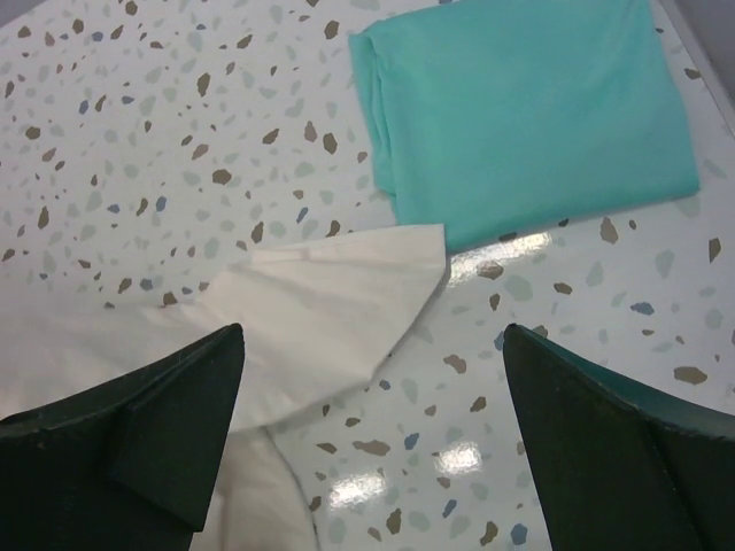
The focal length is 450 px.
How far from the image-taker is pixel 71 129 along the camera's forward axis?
0.486 meters

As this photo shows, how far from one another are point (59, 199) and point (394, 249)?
37.8 centimetres

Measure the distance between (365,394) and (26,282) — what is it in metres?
0.390

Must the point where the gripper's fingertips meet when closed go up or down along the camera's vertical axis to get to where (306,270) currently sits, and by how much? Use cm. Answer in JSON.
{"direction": "up", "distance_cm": 2.8}

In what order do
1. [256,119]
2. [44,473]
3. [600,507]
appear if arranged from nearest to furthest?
1. [44,473]
2. [600,507]
3. [256,119]

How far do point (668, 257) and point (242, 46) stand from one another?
42.6 cm

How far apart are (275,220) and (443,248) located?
0.159 meters

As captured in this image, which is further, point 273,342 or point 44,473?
point 273,342

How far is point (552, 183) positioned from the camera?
13.26 inches

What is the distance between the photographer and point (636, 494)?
0.074 metres

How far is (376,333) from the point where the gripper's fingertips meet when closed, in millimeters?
213

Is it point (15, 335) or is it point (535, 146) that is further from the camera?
point (15, 335)

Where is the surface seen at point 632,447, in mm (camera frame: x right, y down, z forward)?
(43, 28, 75)

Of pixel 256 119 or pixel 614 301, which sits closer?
pixel 614 301

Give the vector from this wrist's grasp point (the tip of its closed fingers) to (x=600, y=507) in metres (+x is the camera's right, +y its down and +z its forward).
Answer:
(0.044, 0.025, -0.064)

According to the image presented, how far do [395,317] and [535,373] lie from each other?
0.807ft

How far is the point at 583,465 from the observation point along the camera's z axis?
0.304 ft

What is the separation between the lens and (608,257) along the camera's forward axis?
343 millimetres

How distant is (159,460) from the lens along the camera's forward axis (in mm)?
92

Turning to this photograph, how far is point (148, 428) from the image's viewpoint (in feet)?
0.287

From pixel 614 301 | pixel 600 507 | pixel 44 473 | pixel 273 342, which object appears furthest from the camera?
pixel 273 342

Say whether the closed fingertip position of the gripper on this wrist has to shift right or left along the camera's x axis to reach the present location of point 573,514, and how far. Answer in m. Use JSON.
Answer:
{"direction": "right", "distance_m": 0.044}

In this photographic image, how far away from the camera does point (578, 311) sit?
344 mm

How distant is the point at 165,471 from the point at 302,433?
30.6 centimetres

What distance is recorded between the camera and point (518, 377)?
0.135 metres

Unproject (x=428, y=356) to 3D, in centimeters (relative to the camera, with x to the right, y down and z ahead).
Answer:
(4.2, 6.0, 36.8)

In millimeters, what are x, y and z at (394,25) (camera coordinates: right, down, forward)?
(15, -215, 374)
